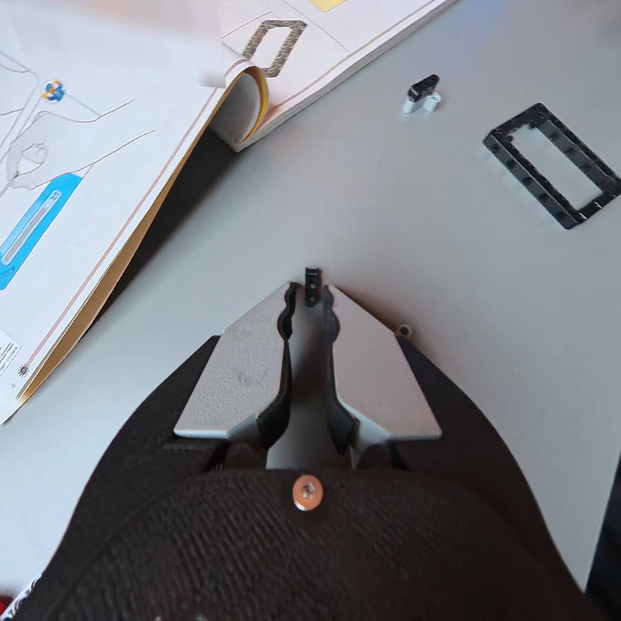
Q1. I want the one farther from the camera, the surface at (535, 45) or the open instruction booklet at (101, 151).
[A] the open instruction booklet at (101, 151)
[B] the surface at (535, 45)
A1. [B] the surface at (535, 45)

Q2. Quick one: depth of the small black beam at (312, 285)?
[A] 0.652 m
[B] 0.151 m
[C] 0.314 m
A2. [B] 0.151 m

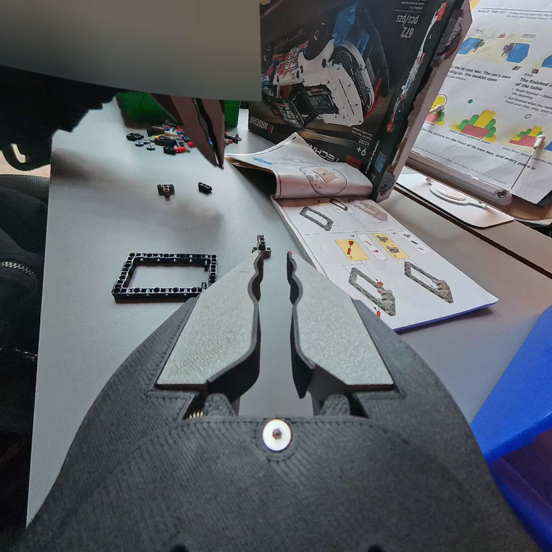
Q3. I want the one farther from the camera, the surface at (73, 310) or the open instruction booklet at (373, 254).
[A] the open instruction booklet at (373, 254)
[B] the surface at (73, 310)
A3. [A] the open instruction booklet at (373, 254)

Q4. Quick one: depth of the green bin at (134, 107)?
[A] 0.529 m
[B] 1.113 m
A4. [A] 0.529 m

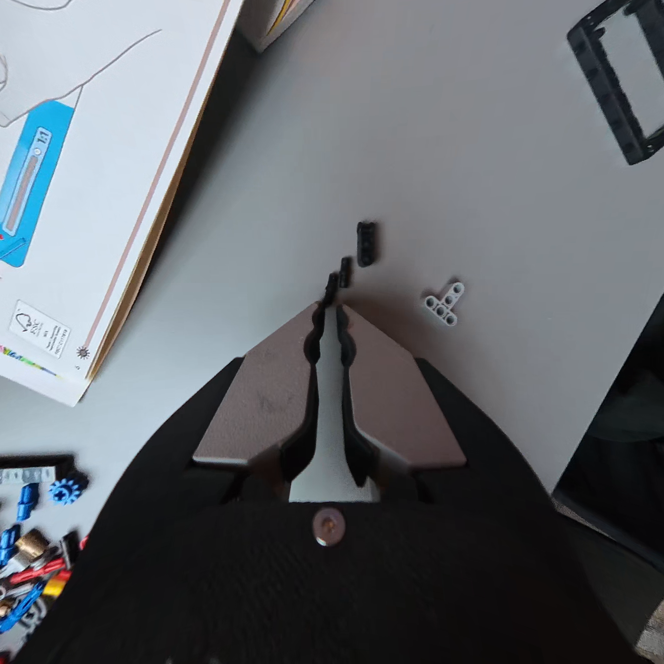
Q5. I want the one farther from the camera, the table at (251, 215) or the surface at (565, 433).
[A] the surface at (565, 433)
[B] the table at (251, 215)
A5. [A] the surface at (565, 433)

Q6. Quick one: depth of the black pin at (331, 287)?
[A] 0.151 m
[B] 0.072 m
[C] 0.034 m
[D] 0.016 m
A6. [A] 0.151 m

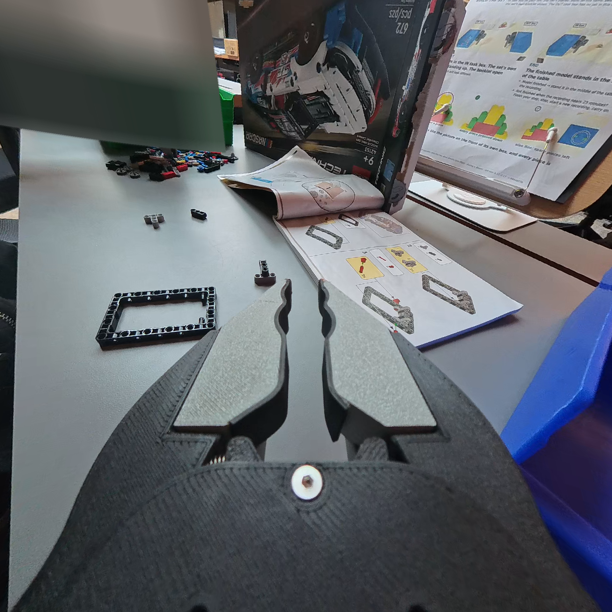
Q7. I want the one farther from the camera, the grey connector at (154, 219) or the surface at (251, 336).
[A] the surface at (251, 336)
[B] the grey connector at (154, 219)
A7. [B] the grey connector at (154, 219)

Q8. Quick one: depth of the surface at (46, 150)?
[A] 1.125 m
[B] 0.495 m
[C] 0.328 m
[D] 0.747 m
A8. [B] 0.495 m

